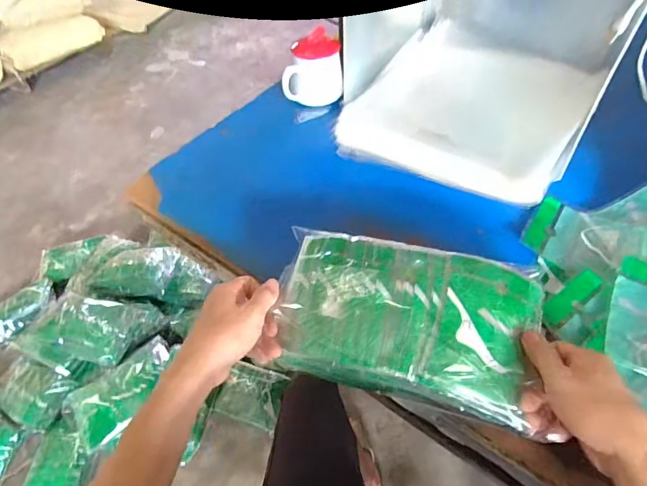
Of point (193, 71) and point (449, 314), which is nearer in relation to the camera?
point (449, 314)

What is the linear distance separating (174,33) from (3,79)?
3.133 feet

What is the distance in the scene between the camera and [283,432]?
63.9 cm

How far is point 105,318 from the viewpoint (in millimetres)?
1125

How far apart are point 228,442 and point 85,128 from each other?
1619mm

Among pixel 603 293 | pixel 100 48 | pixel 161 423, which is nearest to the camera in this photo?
pixel 161 423

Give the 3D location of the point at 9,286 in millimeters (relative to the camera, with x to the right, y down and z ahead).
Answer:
(-1077, 148, 1430)

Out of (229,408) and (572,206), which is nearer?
(572,206)

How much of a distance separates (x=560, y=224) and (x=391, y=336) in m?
0.31

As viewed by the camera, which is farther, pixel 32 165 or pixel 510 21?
pixel 32 165

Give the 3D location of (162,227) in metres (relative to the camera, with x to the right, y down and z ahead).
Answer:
(-0.234, -0.023, 0.604)

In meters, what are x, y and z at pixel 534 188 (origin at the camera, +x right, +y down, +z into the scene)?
(0.294, -0.076, 0.579)

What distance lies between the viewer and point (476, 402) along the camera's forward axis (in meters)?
0.36

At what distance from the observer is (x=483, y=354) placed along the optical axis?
378 mm

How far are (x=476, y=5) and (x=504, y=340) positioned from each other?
2.205 ft

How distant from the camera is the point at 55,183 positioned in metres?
1.67

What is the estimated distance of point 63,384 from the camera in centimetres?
110.9

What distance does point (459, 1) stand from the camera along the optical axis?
0.79 m

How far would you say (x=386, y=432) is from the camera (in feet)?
3.55

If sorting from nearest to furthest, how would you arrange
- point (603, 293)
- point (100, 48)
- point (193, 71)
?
point (603, 293)
point (193, 71)
point (100, 48)

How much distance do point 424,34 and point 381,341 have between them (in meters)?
0.69

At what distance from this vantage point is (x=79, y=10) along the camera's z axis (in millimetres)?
2157

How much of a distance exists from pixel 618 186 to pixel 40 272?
1608 millimetres
